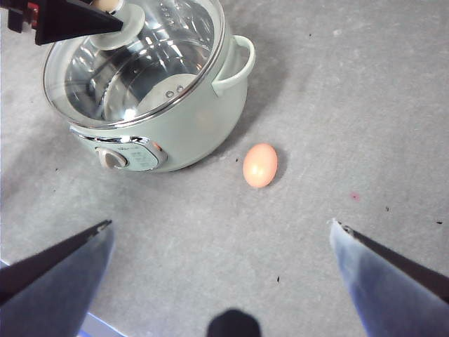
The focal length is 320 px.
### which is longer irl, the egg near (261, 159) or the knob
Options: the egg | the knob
the egg

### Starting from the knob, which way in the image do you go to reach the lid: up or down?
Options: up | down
up

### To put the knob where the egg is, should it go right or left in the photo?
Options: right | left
right

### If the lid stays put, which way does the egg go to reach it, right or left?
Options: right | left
left

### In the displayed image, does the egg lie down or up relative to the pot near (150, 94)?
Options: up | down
down

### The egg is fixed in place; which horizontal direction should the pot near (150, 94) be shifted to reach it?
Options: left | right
right

